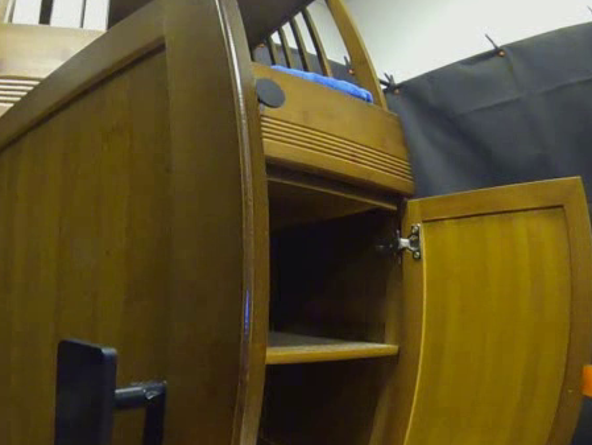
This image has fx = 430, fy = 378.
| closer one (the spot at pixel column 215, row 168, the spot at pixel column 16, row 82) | the spot at pixel column 215, row 168 |
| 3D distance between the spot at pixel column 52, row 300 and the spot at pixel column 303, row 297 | 55.1 centimeters |
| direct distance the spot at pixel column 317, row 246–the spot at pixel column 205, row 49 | 57.6 centimeters |
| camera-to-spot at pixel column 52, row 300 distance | 19.3 centimeters |
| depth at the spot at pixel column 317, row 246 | 71.7 centimeters |
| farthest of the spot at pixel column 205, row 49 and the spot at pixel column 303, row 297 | the spot at pixel column 303, row 297 |
